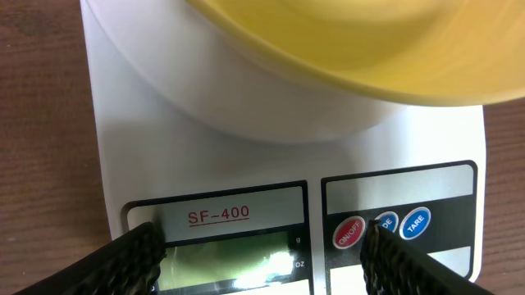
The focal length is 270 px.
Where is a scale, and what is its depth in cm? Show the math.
Location: (261, 206)
Edge pixels: (99, 146), (485, 150)
Apparent span = √((485 − 99)² + (150 − 146)²) = 386 px
Physical span ≈ 15.1 cm
Distance = focal length × physical span / apparent span = 270 × 15.1 / 386 = 10.6 cm
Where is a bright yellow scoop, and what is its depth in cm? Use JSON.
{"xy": [431, 52], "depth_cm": 7.6}
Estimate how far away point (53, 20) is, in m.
0.110
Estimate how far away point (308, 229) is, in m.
0.104
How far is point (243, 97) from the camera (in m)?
0.088
